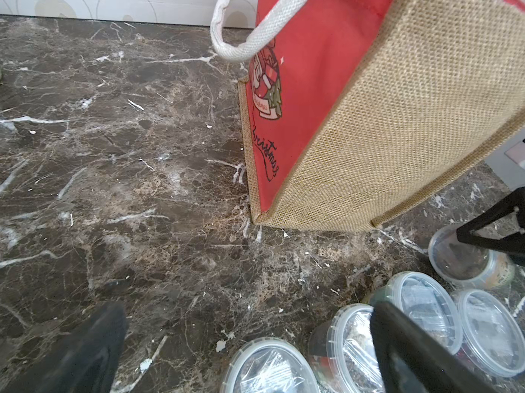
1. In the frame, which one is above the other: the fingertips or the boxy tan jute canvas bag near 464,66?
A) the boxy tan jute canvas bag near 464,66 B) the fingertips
A
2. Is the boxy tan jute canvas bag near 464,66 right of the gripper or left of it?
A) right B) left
A
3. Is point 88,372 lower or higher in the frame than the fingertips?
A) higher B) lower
B
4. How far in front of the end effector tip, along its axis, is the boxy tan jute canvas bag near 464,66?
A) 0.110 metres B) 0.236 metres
A
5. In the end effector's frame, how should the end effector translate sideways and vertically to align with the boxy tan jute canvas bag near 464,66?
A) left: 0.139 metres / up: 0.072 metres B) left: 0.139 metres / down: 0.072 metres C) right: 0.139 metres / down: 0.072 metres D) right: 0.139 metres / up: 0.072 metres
D
